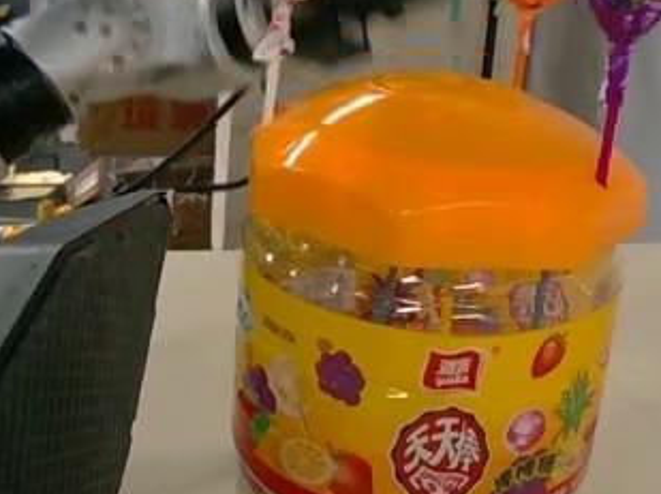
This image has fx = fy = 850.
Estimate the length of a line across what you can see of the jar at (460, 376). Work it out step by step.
Physical span ≈ 13.4 cm
Edges: (238, 356), (602, 390)
Span in the image = sqrt((602 - 238)^2 + (390 - 356)^2) = 366 px
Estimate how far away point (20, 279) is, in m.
0.071
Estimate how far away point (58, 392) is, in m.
0.069
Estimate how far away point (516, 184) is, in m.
0.274
